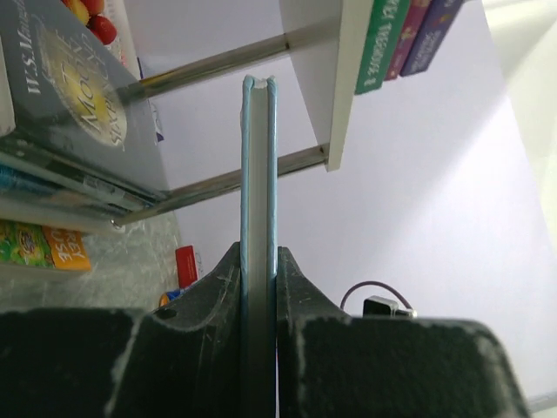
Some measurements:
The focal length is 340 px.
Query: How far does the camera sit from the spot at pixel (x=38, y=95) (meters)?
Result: The depth is 0.22 m.
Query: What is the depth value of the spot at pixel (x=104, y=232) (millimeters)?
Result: It's about 404 mm away.
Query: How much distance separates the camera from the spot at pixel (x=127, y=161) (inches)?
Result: It's about 13 in away.
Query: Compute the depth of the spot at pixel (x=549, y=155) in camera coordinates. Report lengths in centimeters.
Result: The camera is 87 cm from the spot at pixel (x=549, y=155).
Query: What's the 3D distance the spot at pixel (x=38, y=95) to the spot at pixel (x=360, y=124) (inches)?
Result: The distance is about 29 in.
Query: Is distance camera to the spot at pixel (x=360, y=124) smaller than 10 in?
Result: no
